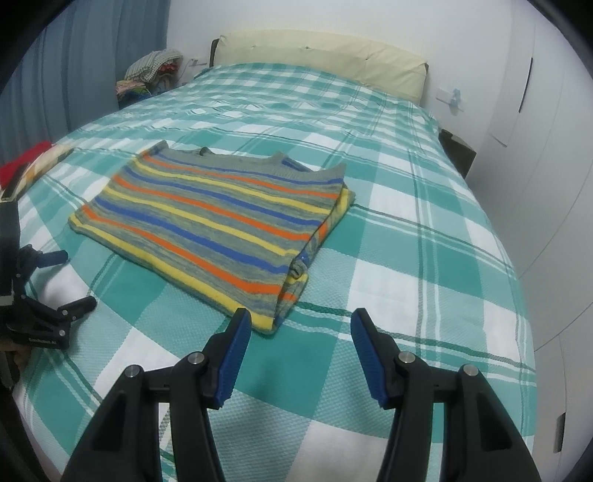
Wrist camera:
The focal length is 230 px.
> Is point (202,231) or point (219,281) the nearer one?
point (219,281)
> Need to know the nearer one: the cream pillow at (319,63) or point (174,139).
point (174,139)
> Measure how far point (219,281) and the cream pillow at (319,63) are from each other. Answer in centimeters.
roughly 162.1 cm
